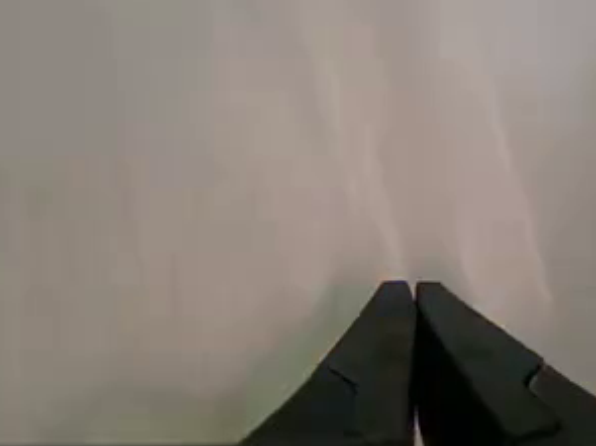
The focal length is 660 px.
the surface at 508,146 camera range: 0.25 m
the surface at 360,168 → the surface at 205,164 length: 0.07 m
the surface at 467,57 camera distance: 0.26 m
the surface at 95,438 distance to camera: 0.29 m
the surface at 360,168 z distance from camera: 0.27 m
